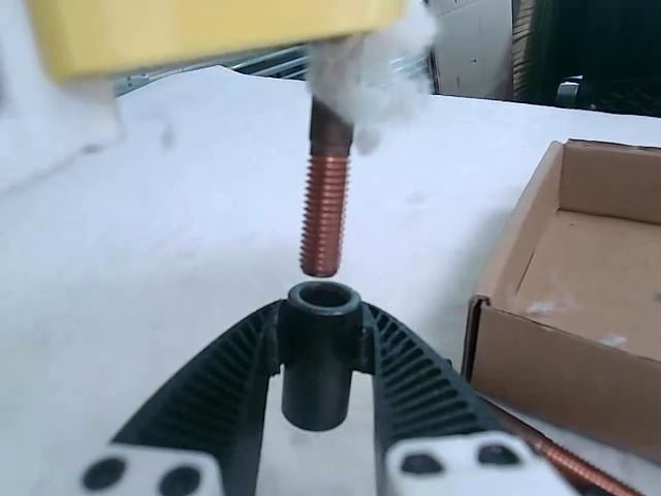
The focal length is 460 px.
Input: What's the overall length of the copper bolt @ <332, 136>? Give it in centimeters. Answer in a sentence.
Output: The physical length of the copper bolt @ <332, 136> comes to roughly 3.5 centimeters.
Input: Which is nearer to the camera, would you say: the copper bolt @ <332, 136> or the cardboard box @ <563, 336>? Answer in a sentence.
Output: Of the cardboard box @ <563, 336> and the copper bolt @ <332, 136>, the one nearer the lens is the copper bolt.
